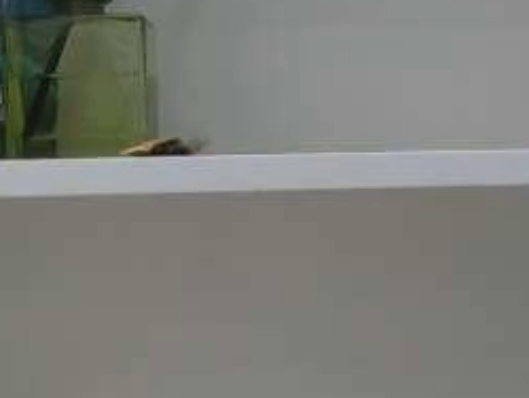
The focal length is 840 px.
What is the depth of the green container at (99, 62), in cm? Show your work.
Actual size ≈ 9.1 cm
Edges: (4, 66), (152, 61)
Apparent size = √((152 − 4)² + (66 − 61)²) = 148 px
Distance from the camera = focal length × actual size / apparent size = 840 × 9.1 / 148 = 51.6 cm
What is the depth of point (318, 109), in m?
0.654
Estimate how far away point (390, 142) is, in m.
0.660
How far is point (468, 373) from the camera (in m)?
0.686
